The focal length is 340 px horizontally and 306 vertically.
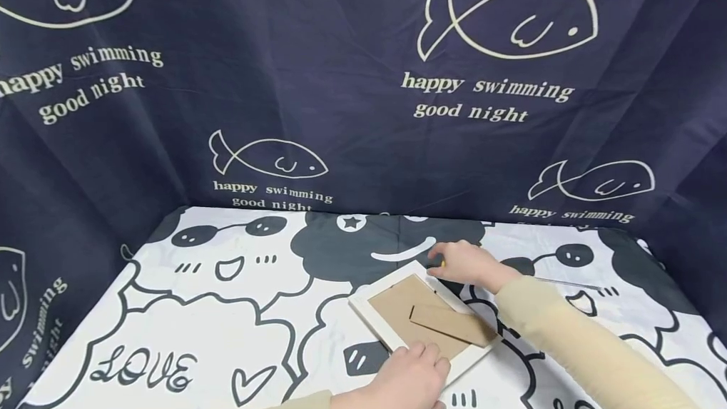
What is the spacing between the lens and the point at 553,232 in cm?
69.6

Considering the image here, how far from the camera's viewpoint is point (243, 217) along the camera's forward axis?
0.716 meters

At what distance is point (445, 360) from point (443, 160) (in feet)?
1.242

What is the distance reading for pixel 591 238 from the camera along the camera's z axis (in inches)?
26.88

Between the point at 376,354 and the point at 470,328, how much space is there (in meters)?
0.147

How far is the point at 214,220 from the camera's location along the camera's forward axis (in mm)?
701

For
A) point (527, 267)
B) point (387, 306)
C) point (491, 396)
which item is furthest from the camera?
point (527, 267)

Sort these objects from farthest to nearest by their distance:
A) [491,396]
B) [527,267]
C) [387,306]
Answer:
[527,267] → [387,306] → [491,396]

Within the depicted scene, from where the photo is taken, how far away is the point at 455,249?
51.4 centimetres

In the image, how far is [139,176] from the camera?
64.8cm

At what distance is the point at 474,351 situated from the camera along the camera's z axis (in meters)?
0.468

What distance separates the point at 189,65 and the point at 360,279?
47.8 centimetres

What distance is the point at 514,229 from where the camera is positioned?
0.699 meters

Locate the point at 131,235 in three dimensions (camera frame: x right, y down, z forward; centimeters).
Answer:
(-44.6, 6.8, 65.8)

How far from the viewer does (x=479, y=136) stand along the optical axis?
0.581 meters

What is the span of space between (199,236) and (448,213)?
1.686 feet

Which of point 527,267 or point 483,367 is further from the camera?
point 527,267

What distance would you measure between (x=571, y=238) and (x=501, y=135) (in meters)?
0.303

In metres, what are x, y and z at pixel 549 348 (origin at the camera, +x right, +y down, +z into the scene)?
(0.213, 0.183, 0.370)

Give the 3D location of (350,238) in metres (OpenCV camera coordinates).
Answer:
(-0.026, 0.077, 0.668)

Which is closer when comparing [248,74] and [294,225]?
[248,74]

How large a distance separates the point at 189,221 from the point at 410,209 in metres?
0.462

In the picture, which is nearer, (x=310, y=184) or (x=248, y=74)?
(x=248, y=74)
